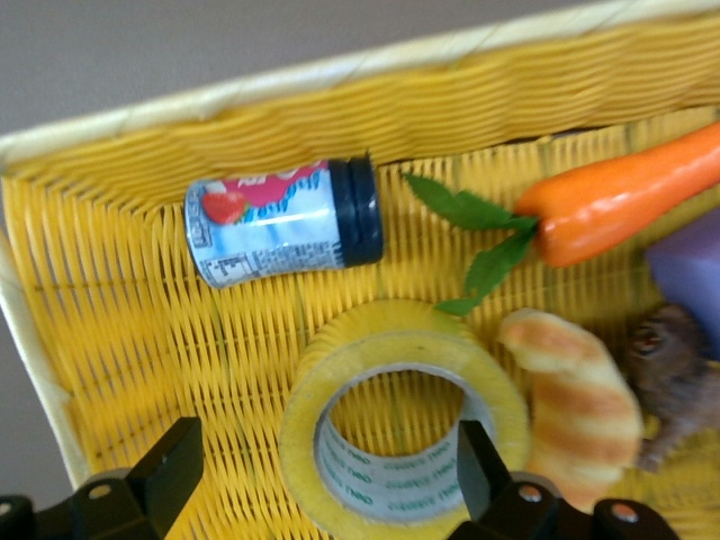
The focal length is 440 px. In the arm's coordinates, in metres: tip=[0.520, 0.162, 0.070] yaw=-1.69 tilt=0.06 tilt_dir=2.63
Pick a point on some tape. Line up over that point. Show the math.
Tape: pixel (356, 494)
Where the gripper would land: (338, 399)
Gap right in the picture ≈ 0.006 m
Gap up in the picture ≈ -0.057 m
Picture right, in the arm's axes = (cos(yaw), sin(yaw)) = (cos(-1.69), sin(-1.69)) = (-0.119, -0.993)
Picture up, in the arm's axes = (-sin(yaw), cos(yaw)) = (0.993, -0.119)
Move = gap right × picture right + gap up × picture up = 0.006 × (-0.119, -0.993) + (-0.057) × (0.993, -0.119) = (-0.057, 0.001) m
Target = tip + move = (0.520, 0.162) + (-0.057, 0.001) = (0.463, 0.163) m
Distance to move = √((-0.057)² + 0.001²) = 0.057 m
Already lined up (within 0.02 m)? 0.057 ≥ 0.02, so no
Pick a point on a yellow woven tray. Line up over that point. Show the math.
Yellow woven tray: pixel (131, 345)
Where the gripper would land: (338, 399)
Gap right in the picture ≈ -0.104 m
Gap up in the picture ≈ 0.016 m
Picture right, in the arm's axes = (cos(yaw), sin(yaw)) = (cos(-1.69), sin(-1.69)) = (-0.119, -0.993)
Picture up, in the arm's axes = (-sin(yaw), cos(yaw)) = (0.993, -0.119)
Move = gap right × picture right + gap up × picture up = -0.104 × (-0.119, -0.993) + 0.016 × (0.993, -0.119) = (0.028, 0.101) m
Target = tip + move = (0.520, 0.162) + (0.028, 0.101) = (0.548, 0.263) m
Distance to move = √(0.028² + 0.101²) = 0.105 m
Already lined up (within 0.02 m)? 0.105 ≥ 0.02, so no
